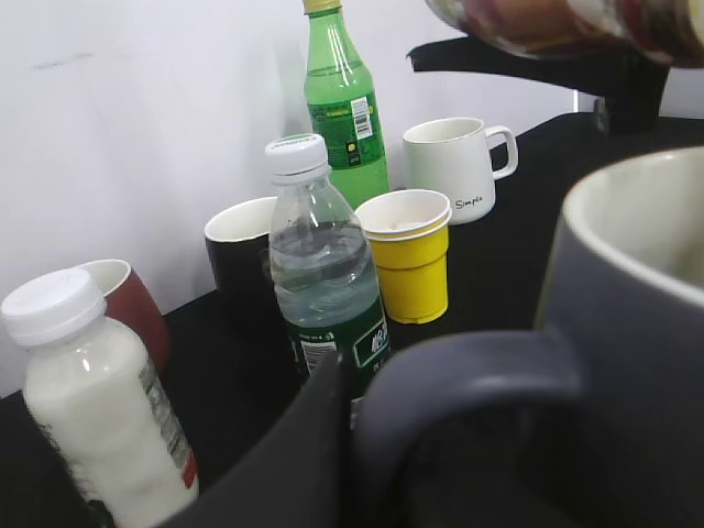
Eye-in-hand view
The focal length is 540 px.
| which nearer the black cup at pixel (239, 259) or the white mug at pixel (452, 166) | The black cup |
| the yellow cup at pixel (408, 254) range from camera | 37.6 centimeters |
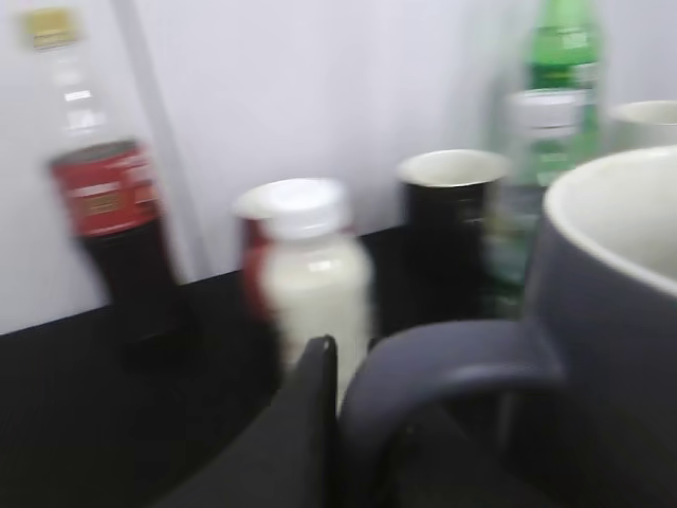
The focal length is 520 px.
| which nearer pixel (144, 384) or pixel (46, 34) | Pixel (46, 34) |
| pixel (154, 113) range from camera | 41.1 centimeters |
